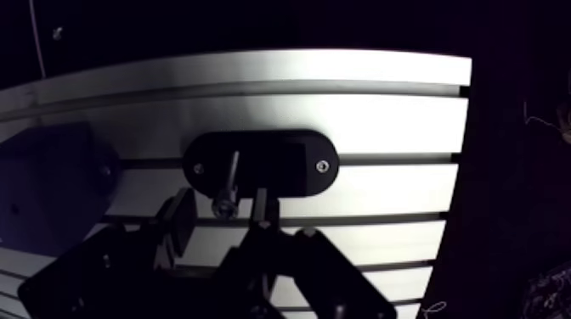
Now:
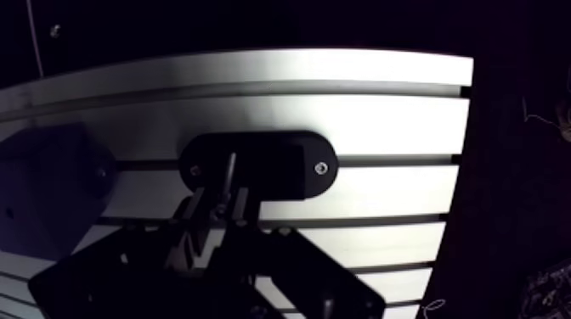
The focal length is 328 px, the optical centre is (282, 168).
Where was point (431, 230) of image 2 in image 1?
[431, 228]
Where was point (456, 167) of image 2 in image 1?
[456, 166]
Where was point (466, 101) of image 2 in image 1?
[465, 100]
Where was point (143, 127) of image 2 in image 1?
[147, 126]
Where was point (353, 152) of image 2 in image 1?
[355, 150]
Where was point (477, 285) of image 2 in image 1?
[479, 287]
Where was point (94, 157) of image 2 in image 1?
[98, 155]
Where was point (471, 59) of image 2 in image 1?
[469, 59]
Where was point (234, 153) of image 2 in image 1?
[237, 152]
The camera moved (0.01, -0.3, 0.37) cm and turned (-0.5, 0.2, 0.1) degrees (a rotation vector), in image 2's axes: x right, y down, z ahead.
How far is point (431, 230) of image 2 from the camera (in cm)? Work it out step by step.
Same point in image 1: (431, 228)
Lens distortion: too large to triangulate
Depth by eye ≈ 23.9 cm
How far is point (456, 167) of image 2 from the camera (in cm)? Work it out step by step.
Same point in image 1: (456, 166)
Lens distortion: too large to triangulate
Depth by eye ≈ 21.5 cm
